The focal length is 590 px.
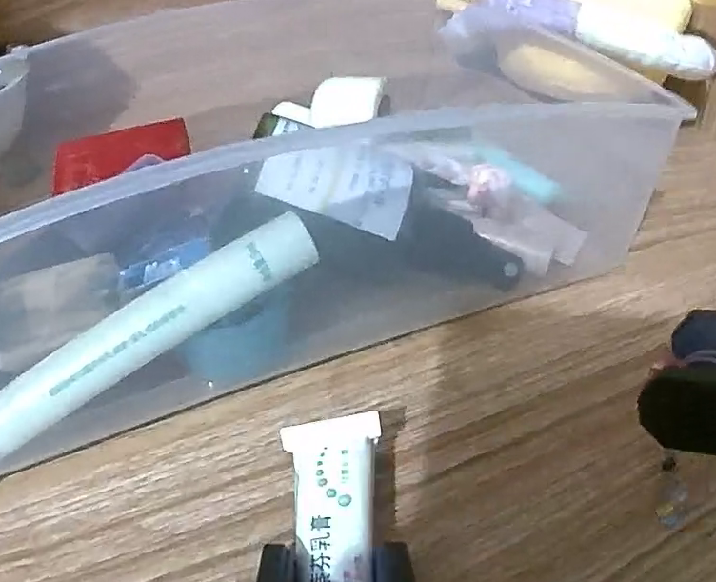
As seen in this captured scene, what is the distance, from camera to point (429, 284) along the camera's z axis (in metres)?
0.172

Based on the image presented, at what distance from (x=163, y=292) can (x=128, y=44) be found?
0.506 feet

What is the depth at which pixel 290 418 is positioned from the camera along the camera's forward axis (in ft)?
0.516

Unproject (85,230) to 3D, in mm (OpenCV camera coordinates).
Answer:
(-53, -14, 106)

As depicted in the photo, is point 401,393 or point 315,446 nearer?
point 315,446

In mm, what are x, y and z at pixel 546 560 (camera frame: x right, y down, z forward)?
(47, 63, 126)

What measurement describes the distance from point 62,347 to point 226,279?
41 mm

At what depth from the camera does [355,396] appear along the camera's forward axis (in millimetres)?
165

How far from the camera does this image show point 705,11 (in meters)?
0.329

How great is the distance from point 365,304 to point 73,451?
3.64 inches

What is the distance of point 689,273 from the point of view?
0.736 ft

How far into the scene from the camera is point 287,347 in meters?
0.162

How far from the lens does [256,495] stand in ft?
0.453

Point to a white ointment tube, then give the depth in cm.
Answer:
(335, 543), 11.4 cm

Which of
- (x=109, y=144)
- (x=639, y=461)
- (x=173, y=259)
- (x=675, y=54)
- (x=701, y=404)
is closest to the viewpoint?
(x=701, y=404)

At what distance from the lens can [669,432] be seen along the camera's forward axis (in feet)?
0.362

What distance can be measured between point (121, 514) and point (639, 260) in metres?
0.215

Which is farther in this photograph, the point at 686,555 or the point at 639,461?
the point at 639,461
